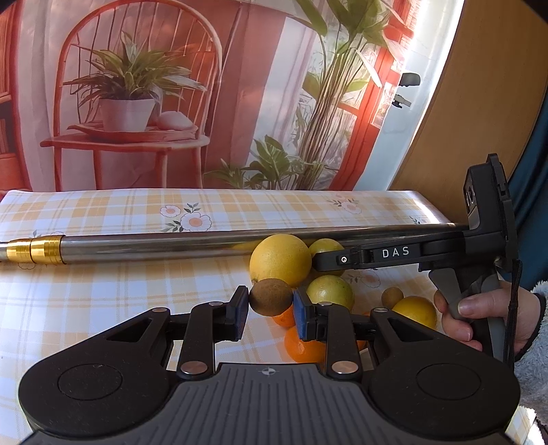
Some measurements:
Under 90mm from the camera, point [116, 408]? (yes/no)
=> Yes.
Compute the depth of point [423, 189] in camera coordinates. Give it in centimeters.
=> 62.8
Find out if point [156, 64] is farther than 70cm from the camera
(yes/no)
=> No.
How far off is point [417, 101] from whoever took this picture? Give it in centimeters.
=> 76.2
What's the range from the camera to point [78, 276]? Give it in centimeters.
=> 19.8
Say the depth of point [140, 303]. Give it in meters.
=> 0.203
